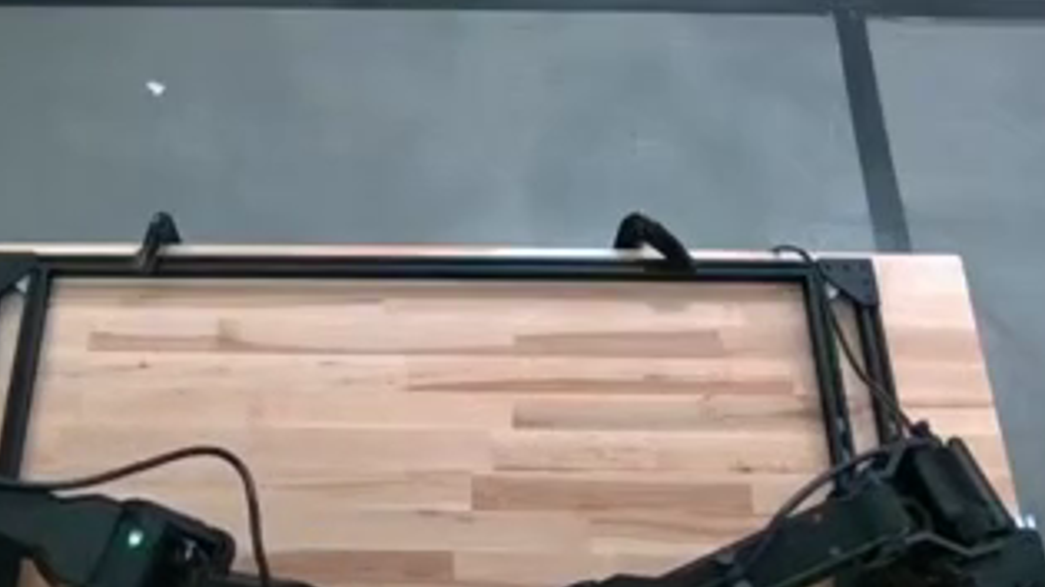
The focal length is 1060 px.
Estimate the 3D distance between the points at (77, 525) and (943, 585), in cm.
69.8
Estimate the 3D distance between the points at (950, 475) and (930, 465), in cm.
1.3
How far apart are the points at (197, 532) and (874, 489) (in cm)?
42.7
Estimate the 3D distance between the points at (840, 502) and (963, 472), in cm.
10.1
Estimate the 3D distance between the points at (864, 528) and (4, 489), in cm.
52.8
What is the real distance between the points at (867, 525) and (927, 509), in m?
0.075
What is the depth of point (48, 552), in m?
0.655
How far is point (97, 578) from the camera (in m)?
0.656
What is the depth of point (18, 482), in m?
0.664
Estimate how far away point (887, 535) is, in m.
0.631
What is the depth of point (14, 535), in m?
0.654
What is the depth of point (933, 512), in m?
0.681
